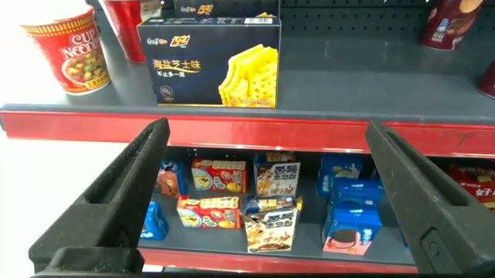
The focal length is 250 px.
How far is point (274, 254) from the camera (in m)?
0.59
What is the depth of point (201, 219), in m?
0.62
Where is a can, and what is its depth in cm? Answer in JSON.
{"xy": [66, 38], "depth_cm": 31.8}
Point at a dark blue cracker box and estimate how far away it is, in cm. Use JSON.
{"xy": [353, 223], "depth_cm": 52.4}
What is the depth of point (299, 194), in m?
0.72
